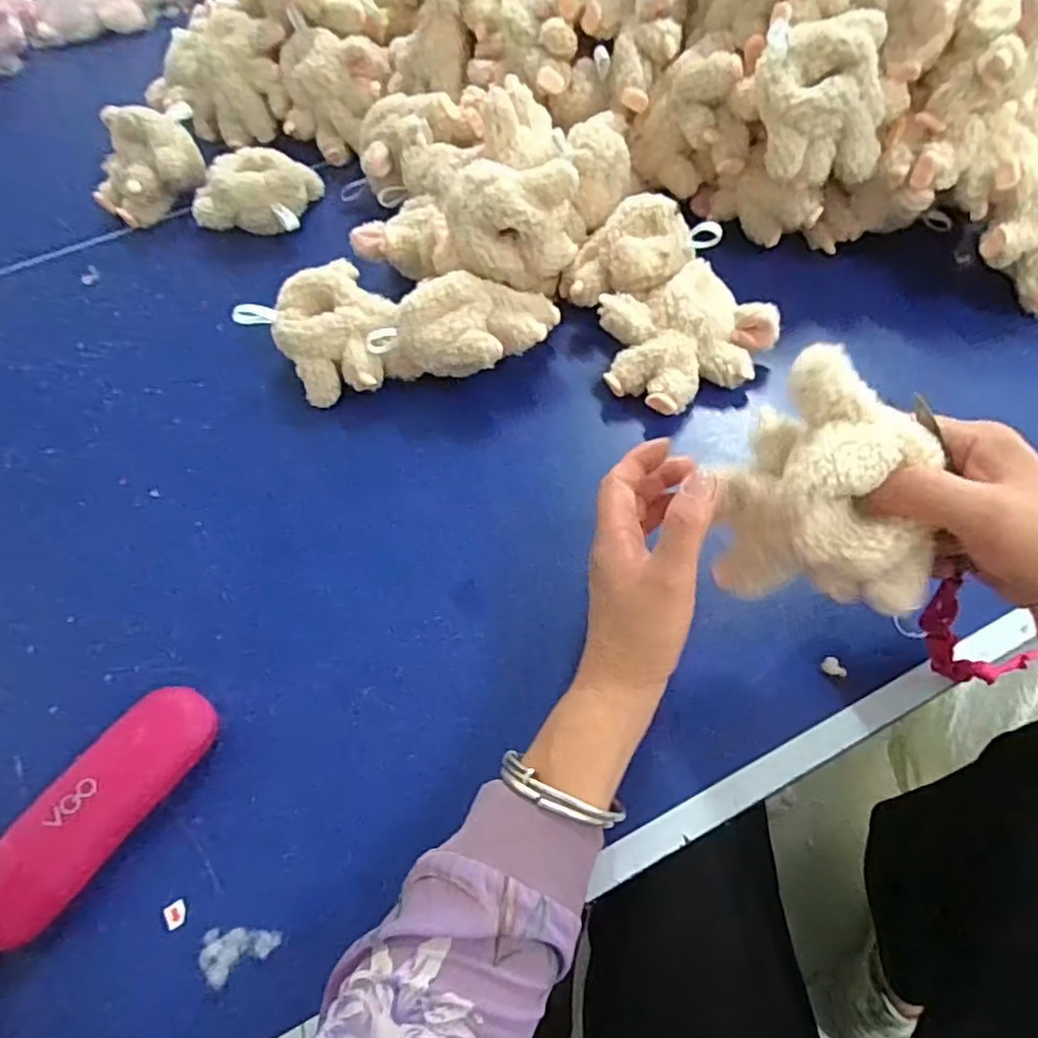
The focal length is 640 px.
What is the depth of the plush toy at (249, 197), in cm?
62.5
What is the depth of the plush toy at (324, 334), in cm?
51.6
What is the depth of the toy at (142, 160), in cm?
64.4
